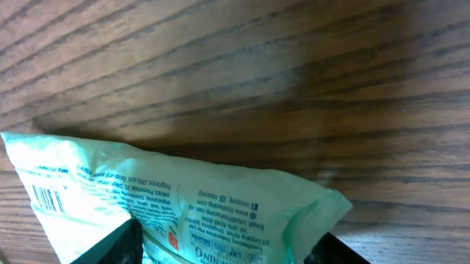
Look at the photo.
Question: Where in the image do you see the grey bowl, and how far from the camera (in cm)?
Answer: I can't see the grey bowl here.

Question: Robot, how far are your fingertips from the green packet seen at (176,197) (cm)? Answer in a sentence.
Answer: Measured at the fingertips, my distance to the green packet seen at (176,197) is 2.7 cm.

